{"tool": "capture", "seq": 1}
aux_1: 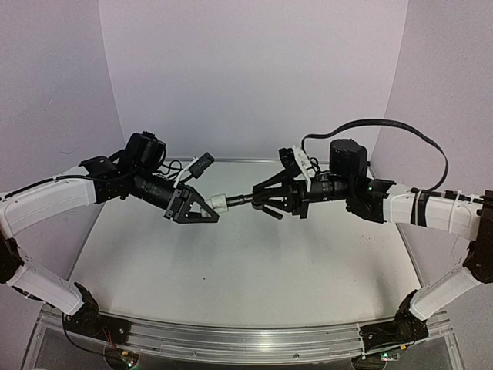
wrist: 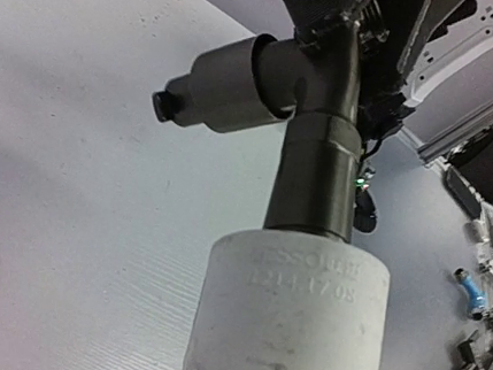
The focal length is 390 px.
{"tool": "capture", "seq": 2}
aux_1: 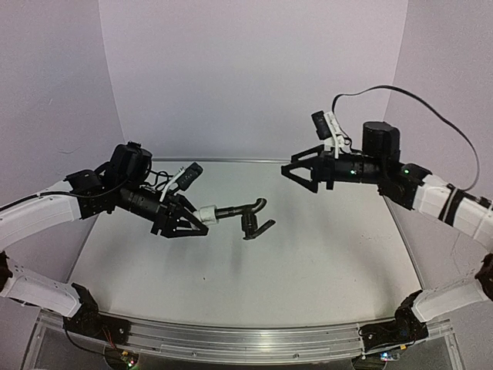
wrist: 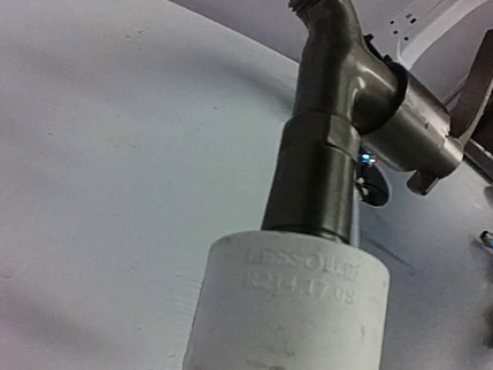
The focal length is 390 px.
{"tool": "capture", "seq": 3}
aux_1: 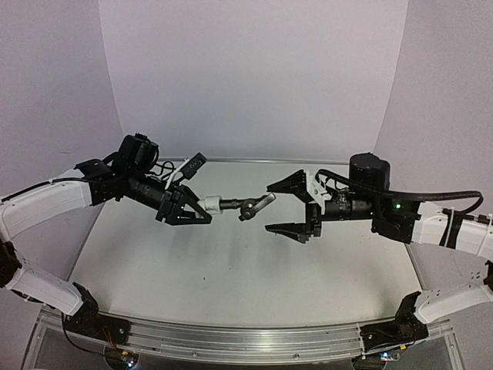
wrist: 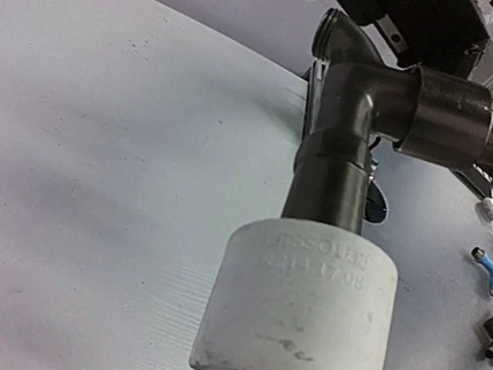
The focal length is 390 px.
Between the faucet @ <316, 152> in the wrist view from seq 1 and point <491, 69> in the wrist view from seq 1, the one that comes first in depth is the faucet @ <316, 152> in the wrist view from seq 1.
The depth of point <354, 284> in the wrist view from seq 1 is 6.3 cm.
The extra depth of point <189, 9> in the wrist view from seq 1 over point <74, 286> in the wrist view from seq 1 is 28.5 cm.
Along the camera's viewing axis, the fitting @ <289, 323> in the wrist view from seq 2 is 6.2 cm out.
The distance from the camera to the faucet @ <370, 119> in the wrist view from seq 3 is 10.7 cm.
